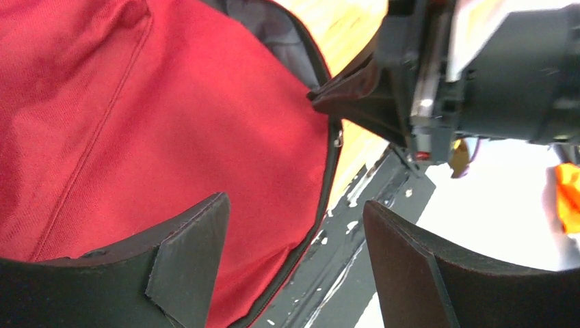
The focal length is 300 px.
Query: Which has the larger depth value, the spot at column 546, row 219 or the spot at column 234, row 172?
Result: spot at column 546, row 219
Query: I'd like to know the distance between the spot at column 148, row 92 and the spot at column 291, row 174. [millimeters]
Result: 127
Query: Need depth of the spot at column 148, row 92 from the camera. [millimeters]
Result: 227
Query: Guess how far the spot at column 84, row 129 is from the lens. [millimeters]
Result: 203
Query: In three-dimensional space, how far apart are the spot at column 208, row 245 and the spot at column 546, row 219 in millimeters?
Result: 696
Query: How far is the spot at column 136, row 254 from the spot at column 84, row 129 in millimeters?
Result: 175
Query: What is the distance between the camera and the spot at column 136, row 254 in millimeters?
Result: 73
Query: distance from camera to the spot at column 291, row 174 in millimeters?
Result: 226
